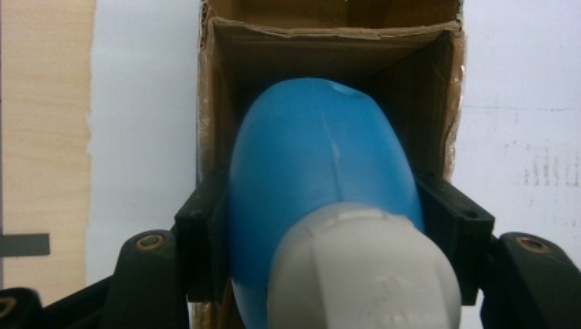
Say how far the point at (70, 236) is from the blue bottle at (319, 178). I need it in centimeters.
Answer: 28.6 cm
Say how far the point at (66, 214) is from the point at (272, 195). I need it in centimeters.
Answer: 27.4 cm
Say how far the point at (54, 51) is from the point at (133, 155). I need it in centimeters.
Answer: 11.3 cm
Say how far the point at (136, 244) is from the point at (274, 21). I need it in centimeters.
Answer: 24.1 cm
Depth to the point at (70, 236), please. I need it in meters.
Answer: 0.265 m
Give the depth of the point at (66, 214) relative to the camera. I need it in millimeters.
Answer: 264 mm
